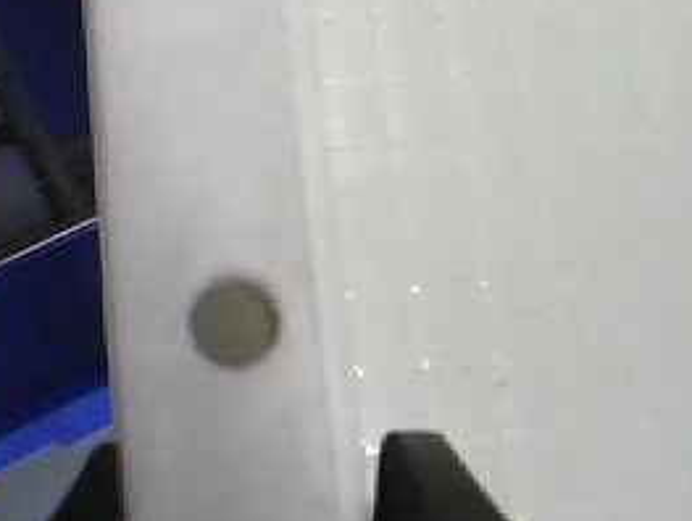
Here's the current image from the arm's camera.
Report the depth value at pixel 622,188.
Around 32.3 centimetres
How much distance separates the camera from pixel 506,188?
Around 31.5 centimetres
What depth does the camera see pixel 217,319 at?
Around 8.8 centimetres
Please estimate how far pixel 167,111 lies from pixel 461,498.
Around 3.9 centimetres
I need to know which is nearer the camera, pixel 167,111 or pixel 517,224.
Pixel 167,111
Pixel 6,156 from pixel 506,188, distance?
Around 16.4 centimetres
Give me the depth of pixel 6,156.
Around 39.5 centimetres
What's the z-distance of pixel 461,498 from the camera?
Around 10.5 centimetres
